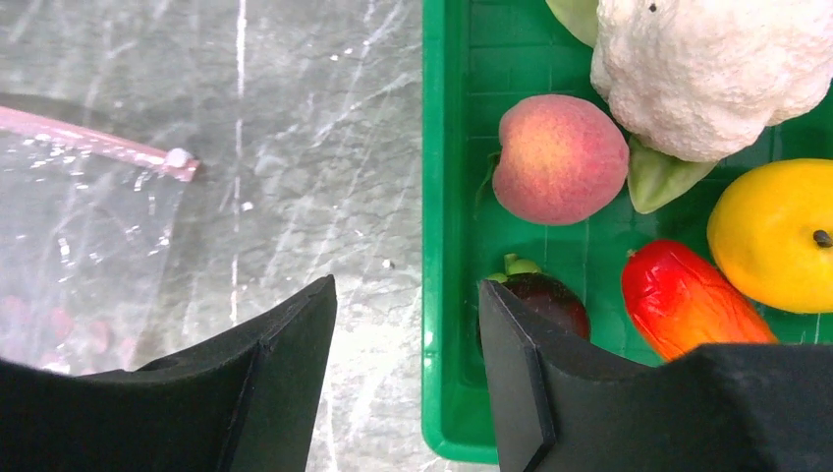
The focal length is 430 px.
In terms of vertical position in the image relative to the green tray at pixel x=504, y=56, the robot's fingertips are further down.
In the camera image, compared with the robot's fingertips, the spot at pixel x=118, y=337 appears lower.
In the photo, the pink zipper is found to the left of the gripper.
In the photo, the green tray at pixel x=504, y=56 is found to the right of the gripper.
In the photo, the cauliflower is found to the right of the gripper.
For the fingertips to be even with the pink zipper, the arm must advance 19.8 centimeters.
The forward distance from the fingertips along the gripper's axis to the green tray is 17.7 centimeters.
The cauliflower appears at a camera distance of 18.2 centimeters.
